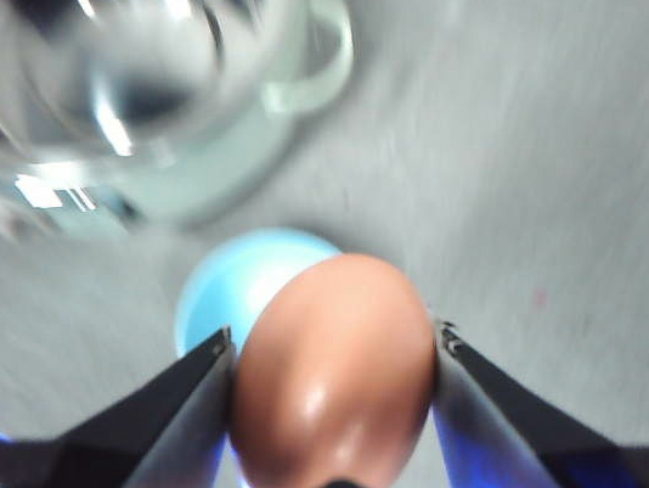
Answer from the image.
What distance is the surface at (370,327) from the camera at?

Depth: 0.112 metres.

I want the one farther from the camera, the surface at (395,212) or the egg seen at (333,377).

I think the surface at (395,212).

What is the distance between the egg seen at (333,377) and the surface at (266,87), measured point to point?

Around 0.216 metres.

What distance separates the surface at (270,318) from the camera?

Around 0.121 metres.

